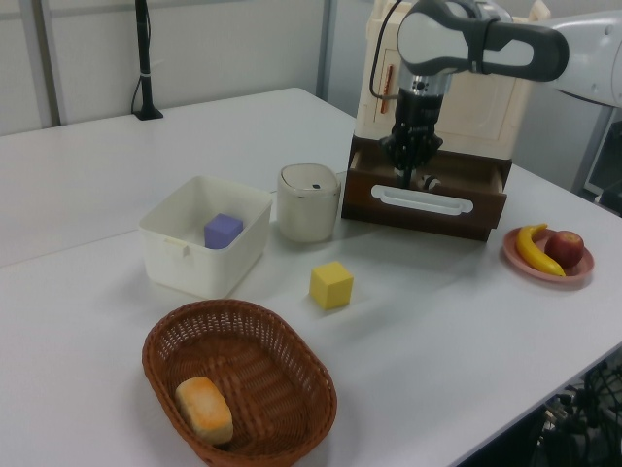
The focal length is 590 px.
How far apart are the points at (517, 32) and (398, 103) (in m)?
0.305
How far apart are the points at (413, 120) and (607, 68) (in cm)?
36.0
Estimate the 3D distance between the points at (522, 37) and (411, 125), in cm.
30.1
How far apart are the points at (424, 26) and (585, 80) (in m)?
0.221
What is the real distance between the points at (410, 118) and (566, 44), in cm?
33.2
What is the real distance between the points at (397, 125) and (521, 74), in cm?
30.8
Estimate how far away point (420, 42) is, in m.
0.796
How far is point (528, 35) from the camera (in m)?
0.693
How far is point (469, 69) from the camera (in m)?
0.760
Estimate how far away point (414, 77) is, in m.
0.942
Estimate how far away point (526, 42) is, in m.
0.695
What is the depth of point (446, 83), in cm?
94.9
